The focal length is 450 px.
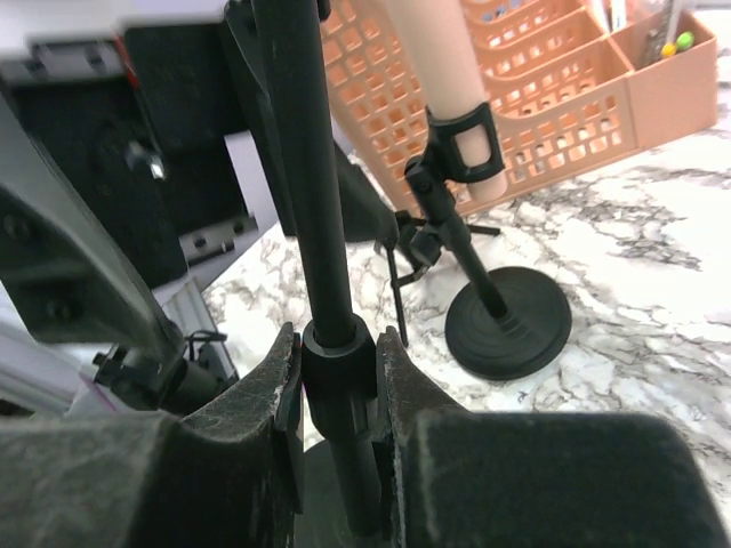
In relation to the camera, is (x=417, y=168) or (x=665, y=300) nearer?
(x=417, y=168)

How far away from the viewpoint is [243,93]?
19.6 centimetres

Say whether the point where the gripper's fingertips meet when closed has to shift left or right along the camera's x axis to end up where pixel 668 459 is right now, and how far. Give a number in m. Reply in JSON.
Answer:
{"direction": "right", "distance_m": 0.027}

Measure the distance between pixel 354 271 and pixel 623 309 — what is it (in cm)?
30.6

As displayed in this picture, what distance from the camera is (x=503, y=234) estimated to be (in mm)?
476

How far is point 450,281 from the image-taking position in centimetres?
47.3

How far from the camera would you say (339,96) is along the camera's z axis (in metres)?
0.418

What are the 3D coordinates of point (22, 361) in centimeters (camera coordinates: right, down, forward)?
(-54.0, 13.1, 68.8)

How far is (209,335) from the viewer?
598 millimetres

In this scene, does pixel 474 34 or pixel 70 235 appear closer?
pixel 70 235

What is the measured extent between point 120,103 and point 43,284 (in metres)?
0.079

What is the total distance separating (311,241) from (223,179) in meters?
0.124

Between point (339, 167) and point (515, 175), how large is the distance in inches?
13.98

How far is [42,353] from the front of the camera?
0.713 metres

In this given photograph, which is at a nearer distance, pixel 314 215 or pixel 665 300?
pixel 314 215

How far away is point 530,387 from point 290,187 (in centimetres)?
32.2

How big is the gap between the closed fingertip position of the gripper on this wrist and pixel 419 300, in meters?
0.337

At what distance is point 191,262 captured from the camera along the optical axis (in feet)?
0.656

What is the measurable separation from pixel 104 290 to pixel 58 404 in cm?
78.2

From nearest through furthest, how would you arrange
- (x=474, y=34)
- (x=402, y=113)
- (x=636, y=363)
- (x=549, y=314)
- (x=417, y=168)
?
1. (x=417, y=168)
2. (x=636, y=363)
3. (x=549, y=314)
4. (x=402, y=113)
5. (x=474, y=34)

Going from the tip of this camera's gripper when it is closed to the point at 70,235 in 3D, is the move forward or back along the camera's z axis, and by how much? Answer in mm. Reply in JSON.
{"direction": "back", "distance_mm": 29}

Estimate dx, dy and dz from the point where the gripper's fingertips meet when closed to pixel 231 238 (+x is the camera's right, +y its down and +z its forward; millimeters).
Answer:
(-59, -38, 62)

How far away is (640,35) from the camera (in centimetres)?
43.6

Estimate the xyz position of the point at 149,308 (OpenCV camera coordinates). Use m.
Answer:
(-0.056, 0.008, 0.114)

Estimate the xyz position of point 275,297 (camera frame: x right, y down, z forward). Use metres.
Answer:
(-0.129, 0.028, 0.622)

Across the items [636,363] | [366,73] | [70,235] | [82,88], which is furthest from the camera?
[366,73]

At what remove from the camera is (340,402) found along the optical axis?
0.428ft
